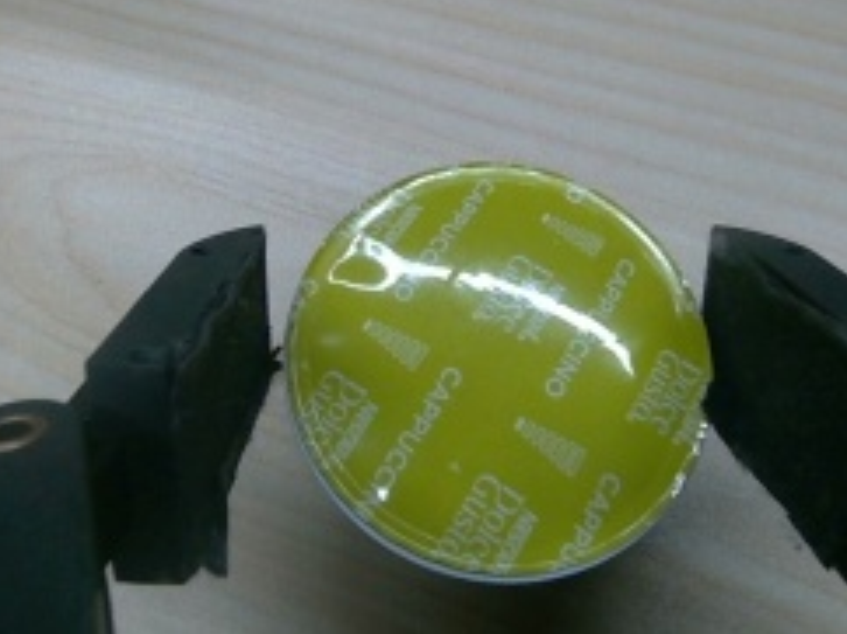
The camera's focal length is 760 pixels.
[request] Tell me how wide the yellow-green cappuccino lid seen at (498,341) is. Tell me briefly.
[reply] In reality, the yellow-green cappuccino lid seen at (498,341) is 4.5 centimetres wide.
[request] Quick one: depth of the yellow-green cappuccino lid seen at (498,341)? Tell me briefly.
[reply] The yellow-green cappuccino lid seen at (498,341) sits 8.1 centimetres from the camera.
